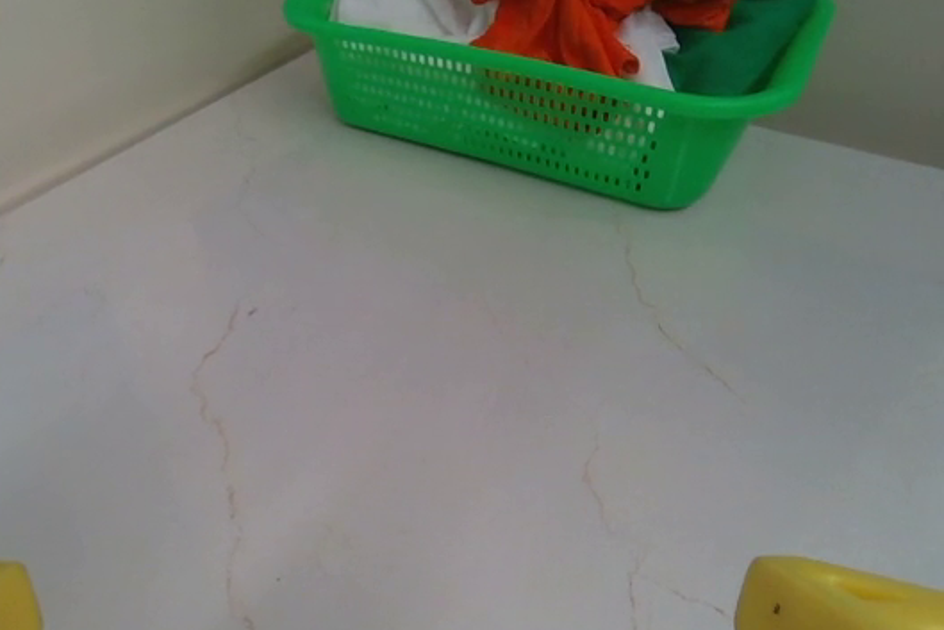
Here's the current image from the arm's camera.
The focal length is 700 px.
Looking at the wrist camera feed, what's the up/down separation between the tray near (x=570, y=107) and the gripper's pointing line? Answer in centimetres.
Up by 0.8cm.
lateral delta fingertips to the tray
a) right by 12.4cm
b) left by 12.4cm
a
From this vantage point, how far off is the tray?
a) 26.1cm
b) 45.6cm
b
